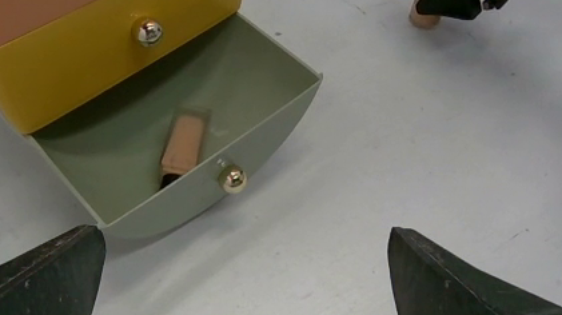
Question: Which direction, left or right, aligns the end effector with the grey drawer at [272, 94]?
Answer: right

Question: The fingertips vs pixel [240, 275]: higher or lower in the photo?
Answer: higher

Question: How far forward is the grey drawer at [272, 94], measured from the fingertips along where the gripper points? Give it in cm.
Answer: roughly 27.3cm

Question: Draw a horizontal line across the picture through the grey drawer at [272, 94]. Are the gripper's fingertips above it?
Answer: no

